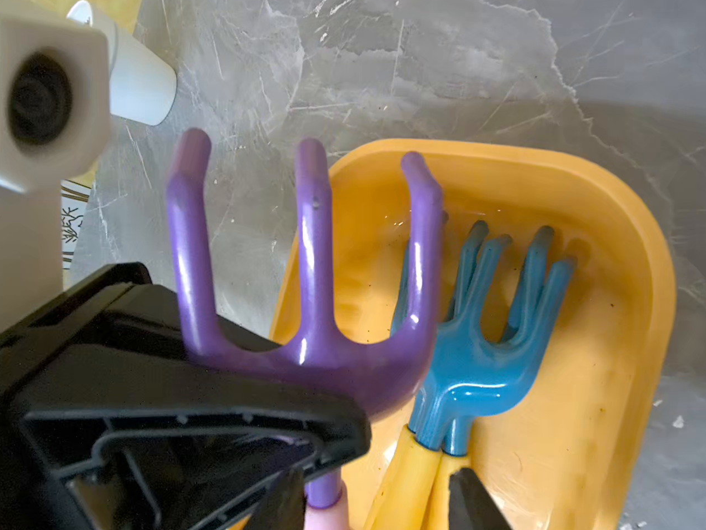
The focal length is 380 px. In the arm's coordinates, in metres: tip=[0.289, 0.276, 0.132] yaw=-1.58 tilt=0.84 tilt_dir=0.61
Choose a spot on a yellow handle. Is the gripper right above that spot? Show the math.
Yellow handle: pixel (397, 512)
Where the gripper would land: (497, 418)
Error right in the picture ≈ -0.044 m
Error up in the picture ≈ -0.042 m
Picture right, in the arm's axes = (cos(yaw), sin(yaw)) = (cos(-1.58), sin(-1.58)) = (-0.009, -1.000)
Picture up, in the arm's axes = (-sin(yaw), cos(yaw)) = (1.000, -0.009)
Move = error right × picture right + error up × picture up = -0.044 × (-0.009, -1.000) + (-0.042) × (1.000, -0.009) = (-0.042, 0.044) m
Goal = tip + move = (0.289, 0.276) + (-0.042, 0.044) = (0.247, 0.320) m
Distance to move = √((-0.042)² + 0.044²) = 0.061 m
Lined up (within 0.02 m)? 0.061 ≥ 0.02, so no
